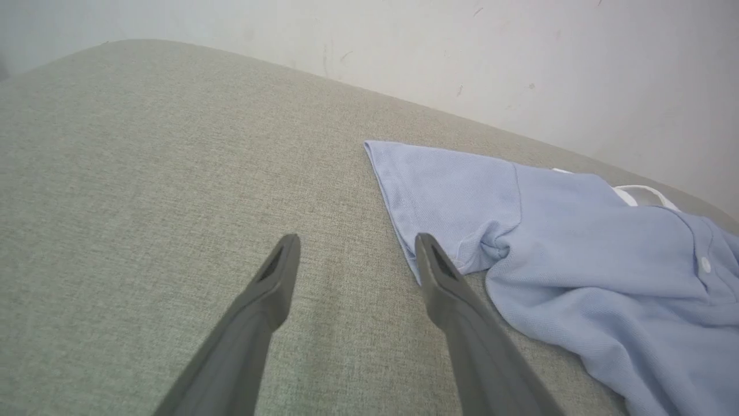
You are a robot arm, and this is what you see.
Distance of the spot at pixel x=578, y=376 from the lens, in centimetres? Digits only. 16
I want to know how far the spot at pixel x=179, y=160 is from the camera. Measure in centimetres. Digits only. 20
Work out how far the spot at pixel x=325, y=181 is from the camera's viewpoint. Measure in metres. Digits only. 0.21
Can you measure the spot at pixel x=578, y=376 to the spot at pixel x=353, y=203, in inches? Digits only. 7
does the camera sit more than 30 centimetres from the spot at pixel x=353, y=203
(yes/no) No.
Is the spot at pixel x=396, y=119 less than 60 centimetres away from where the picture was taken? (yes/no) Yes.
